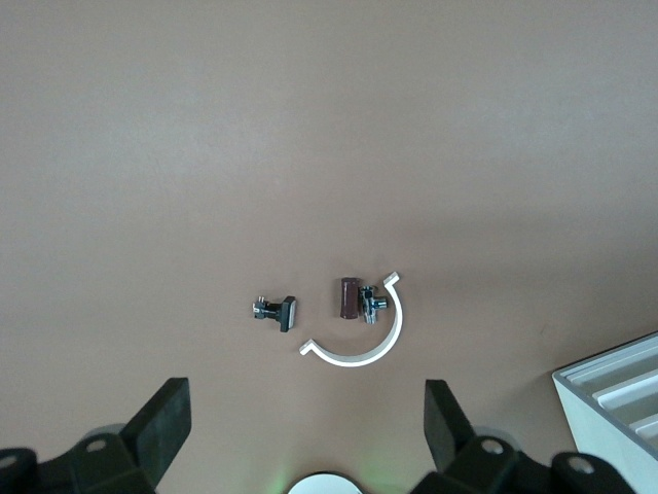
Let me know whether point column 382, row 19 is farther from the camera than 300 mm.
[a] Yes
[b] No
a
Estimate the camera's range to point column 314, row 383.
[a] 326 mm
[b] 670 mm
b
How far into the scene is point column 488, row 109, counting from the camera?
[a] 414 mm
[b] 594 mm
b
Checking: how far is point column 288, row 200 from my camera right now?
[a] 613 mm
[b] 906 mm
[c] 1340 mm
[d] 1982 mm
a
Need to know the nearer one: point column 277, row 55 or point column 474, row 396.
[a] point column 474, row 396
[b] point column 277, row 55
b
Camera-to-point column 472, row 262 range?
[a] 368 mm
[b] 637 mm
b
